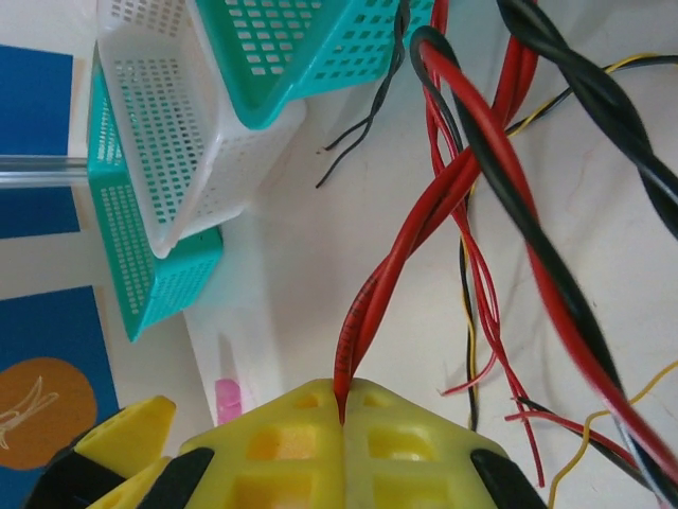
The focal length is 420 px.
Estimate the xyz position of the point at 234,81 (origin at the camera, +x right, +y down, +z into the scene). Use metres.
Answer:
(-0.066, -0.112, 0.269)

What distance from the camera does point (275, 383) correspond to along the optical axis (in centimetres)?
51.0

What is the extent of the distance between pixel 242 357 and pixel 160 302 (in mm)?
134

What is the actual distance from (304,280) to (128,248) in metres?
0.437

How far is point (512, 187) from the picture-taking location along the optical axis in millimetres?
69

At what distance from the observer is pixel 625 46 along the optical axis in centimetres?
18.9

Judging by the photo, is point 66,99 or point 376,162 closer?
point 376,162

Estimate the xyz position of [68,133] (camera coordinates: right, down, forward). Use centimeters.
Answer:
(-47.5, -21.5, 73.0)

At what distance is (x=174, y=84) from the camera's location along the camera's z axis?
0.559 meters

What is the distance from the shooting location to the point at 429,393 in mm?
313

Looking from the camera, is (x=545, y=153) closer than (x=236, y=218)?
Yes

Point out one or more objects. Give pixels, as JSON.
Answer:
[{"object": "thicker black-and-red twist", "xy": [530, 212]}]

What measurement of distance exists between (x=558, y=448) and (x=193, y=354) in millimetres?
689

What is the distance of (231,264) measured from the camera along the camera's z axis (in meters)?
0.563

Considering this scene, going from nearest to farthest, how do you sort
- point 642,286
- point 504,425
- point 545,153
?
point 642,286 < point 545,153 < point 504,425

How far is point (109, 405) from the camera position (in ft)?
2.256

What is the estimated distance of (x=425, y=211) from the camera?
0.077 meters

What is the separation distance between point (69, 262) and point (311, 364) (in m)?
0.558
